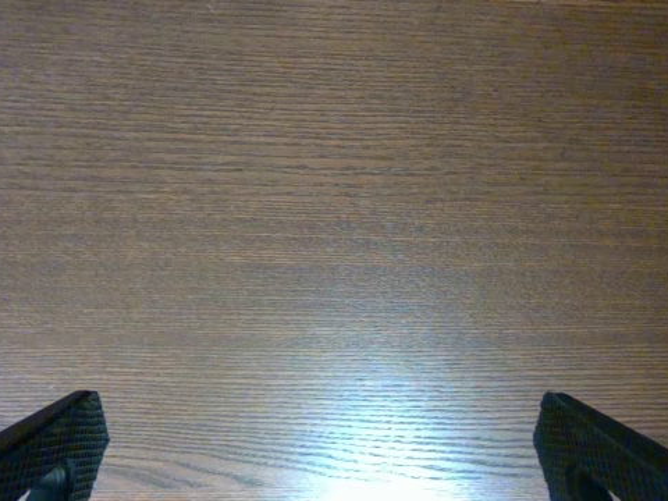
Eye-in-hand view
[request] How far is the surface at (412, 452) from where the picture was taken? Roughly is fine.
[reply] approx. 27 centimetres
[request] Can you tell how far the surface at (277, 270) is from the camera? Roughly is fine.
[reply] approx. 25 centimetres
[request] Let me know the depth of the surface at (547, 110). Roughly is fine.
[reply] approx. 25 centimetres
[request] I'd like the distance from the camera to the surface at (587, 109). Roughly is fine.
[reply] approx. 25 centimetres
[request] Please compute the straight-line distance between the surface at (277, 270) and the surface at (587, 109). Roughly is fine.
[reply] approx. 19 centimetres
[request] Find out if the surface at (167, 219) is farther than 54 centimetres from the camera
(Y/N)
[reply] N
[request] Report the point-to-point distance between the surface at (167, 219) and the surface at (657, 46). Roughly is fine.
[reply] approx. 28 centimetres
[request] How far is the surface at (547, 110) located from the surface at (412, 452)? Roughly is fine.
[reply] approx. 21 centimetres
